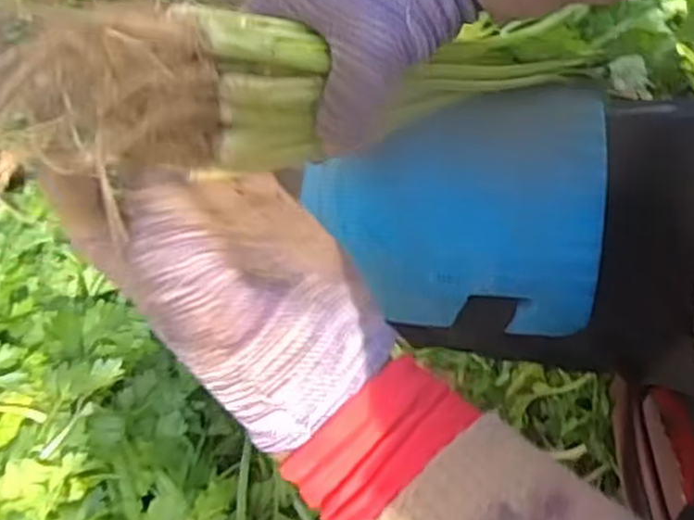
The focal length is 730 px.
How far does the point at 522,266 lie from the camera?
406mm

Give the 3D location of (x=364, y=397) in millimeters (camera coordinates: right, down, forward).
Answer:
(9, 51, 291)

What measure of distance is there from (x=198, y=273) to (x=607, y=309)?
0.838 feet

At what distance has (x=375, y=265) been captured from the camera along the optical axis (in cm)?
42.0

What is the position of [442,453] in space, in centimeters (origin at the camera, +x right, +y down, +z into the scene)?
(3.8, 7.1, 28.4)

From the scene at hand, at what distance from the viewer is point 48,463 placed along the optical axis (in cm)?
69.2

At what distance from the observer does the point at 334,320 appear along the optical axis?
30.2cm

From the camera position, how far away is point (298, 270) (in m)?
0.320

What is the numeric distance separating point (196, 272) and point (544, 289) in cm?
21.3

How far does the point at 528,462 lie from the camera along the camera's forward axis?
0.292m

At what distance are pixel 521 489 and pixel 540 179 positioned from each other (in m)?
0.186

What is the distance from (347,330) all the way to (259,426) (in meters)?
0.047

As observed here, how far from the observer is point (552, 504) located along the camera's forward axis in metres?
0.285

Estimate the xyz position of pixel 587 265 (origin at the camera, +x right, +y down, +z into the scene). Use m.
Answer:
(0.135, 0.004, 0.396)

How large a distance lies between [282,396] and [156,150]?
11.2 cm

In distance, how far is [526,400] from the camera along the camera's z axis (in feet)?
2.366

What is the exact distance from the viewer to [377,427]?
11.30 inches
